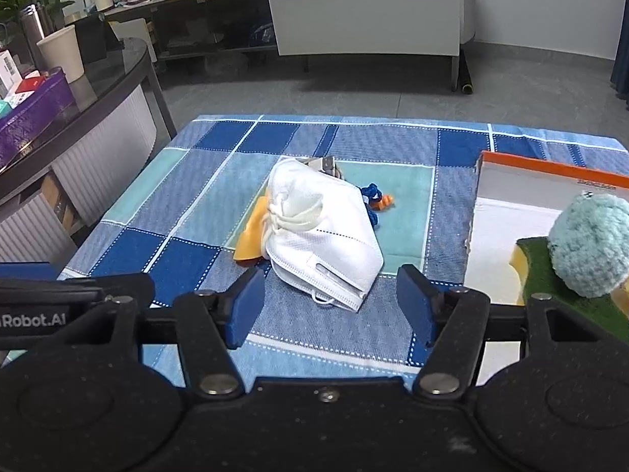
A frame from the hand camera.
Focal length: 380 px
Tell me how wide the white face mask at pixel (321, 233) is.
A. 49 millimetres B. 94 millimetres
B
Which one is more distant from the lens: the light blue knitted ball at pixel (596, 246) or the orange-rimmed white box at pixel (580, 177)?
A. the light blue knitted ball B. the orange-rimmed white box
B
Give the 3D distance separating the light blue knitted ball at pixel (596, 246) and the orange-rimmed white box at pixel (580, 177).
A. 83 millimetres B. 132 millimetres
B
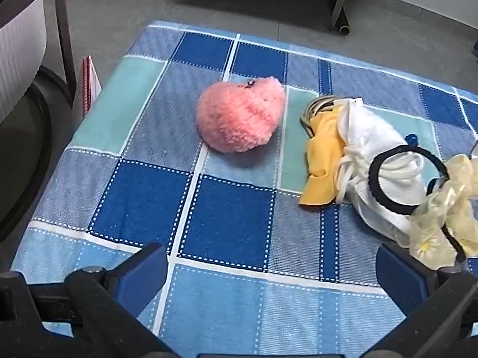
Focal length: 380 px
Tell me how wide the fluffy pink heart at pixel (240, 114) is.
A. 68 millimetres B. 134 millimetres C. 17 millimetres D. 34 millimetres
A
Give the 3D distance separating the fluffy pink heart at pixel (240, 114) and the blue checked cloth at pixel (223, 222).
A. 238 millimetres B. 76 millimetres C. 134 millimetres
B
